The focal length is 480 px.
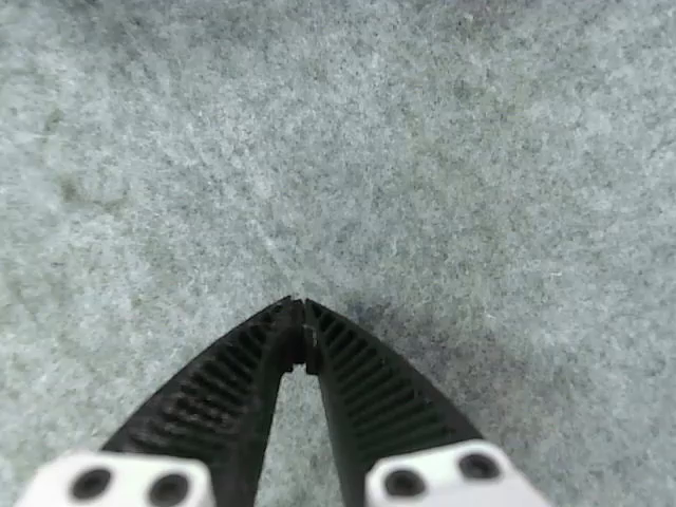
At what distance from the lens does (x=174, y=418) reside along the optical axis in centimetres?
8.4

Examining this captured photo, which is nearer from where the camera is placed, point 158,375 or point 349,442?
point 349,442

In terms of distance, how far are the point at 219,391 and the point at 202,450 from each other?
15mm

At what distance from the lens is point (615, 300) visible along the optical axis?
13.4 cm

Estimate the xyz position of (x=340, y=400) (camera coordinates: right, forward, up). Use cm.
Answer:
(0.2, 9.2, -2.9)

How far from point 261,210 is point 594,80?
10.2 centimetres

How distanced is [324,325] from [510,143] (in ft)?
0.24

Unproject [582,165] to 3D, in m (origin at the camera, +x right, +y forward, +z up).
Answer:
(0.071, 0.136, 0.023)

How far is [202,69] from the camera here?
0.14 meters

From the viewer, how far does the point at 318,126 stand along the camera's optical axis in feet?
0.45

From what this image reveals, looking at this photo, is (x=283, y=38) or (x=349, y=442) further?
(x=283, y=38)

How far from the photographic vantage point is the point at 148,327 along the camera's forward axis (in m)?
0.14

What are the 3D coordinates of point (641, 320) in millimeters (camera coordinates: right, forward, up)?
(86, 134, -20)

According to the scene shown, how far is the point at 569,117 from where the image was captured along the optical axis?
137 millimetres

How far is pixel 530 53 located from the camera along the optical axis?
0.451ft

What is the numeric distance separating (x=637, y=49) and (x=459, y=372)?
10.5 centimetres

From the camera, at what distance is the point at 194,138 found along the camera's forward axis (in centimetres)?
13.8

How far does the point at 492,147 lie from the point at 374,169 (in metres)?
0.03

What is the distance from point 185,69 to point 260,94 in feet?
0.08

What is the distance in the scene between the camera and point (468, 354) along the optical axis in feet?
0.44
